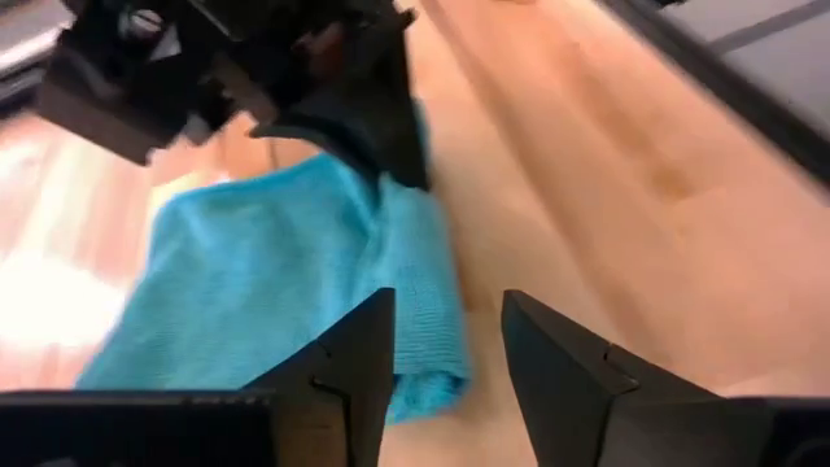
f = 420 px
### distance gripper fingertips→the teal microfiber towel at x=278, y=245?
approx. 12.7 cm

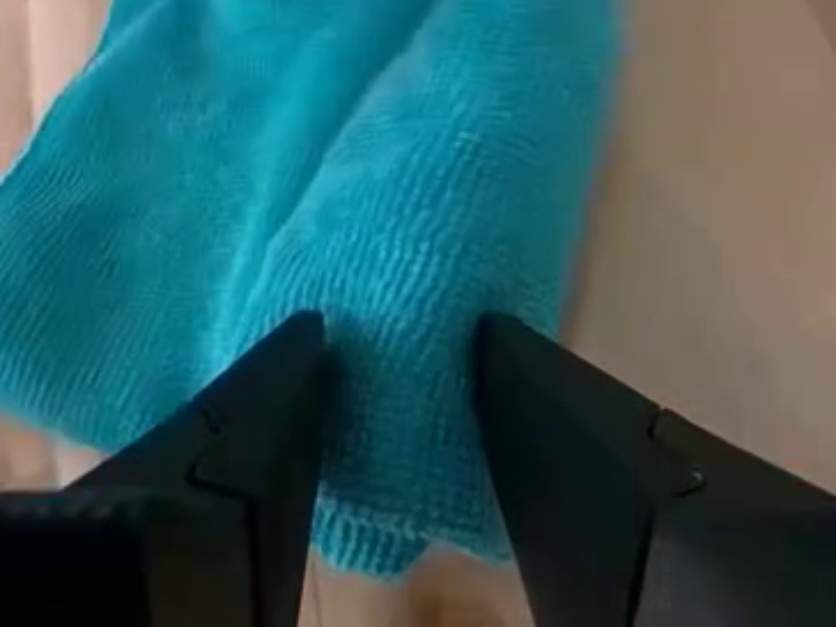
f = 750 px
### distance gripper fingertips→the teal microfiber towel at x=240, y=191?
approx. 6.1 cm

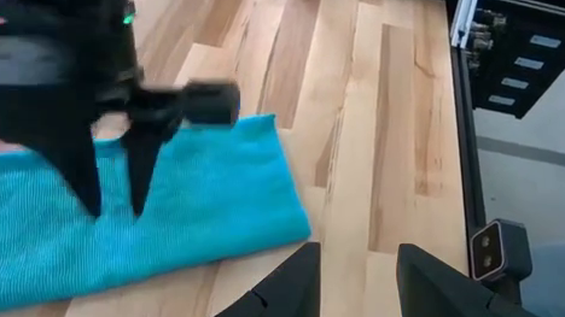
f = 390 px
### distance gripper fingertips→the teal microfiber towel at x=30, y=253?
approx. 29.8 cm

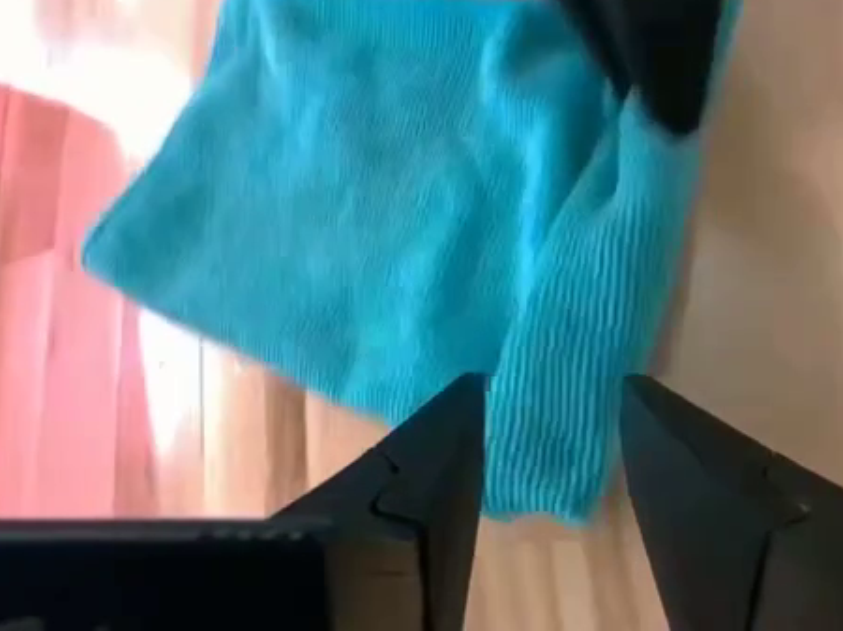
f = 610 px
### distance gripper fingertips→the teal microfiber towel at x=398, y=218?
approx. 10.6 cm

